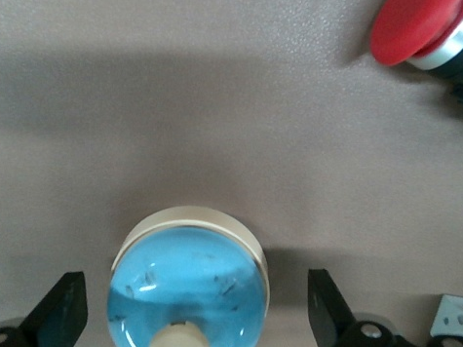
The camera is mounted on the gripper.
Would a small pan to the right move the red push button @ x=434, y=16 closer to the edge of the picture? no
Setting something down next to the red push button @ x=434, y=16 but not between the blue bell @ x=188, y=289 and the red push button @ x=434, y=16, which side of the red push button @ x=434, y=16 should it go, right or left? right
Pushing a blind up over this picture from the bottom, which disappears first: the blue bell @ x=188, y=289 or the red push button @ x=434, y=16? the blue bell
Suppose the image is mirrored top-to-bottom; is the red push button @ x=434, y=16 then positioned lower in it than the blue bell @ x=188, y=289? yes
